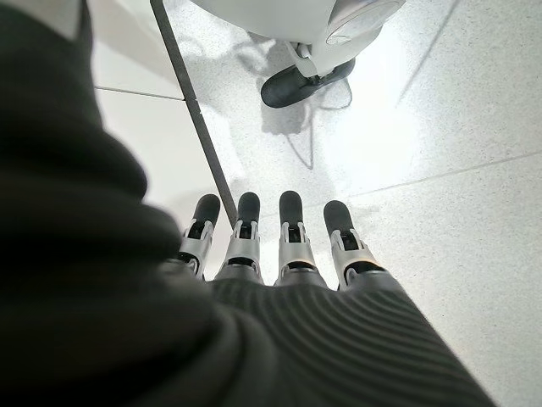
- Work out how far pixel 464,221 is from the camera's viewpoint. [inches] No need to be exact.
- ~19 in.
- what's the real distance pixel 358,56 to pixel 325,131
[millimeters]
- ~142 mm.
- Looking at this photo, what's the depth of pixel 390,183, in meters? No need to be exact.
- ~0.51 m.
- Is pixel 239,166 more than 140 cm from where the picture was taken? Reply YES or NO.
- NO.
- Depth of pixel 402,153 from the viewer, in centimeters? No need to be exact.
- ~49 cm.
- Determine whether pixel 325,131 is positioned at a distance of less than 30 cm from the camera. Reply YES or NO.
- NO.
